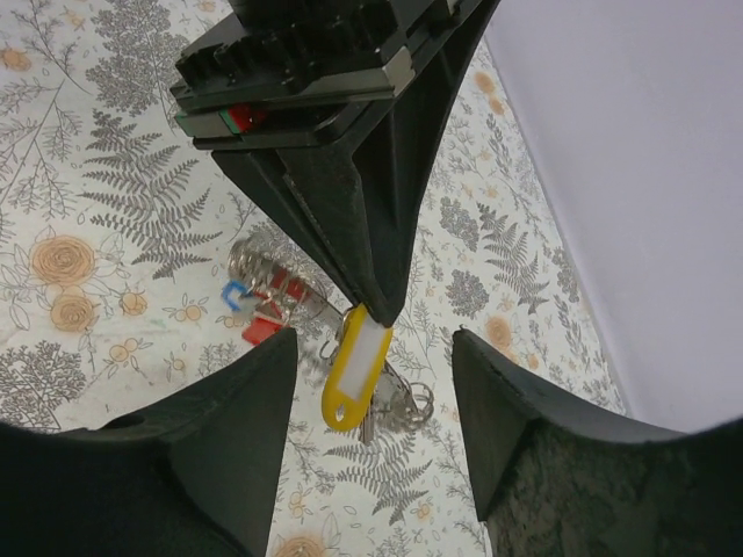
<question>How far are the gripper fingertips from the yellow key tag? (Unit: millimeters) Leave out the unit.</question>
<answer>11</answer>
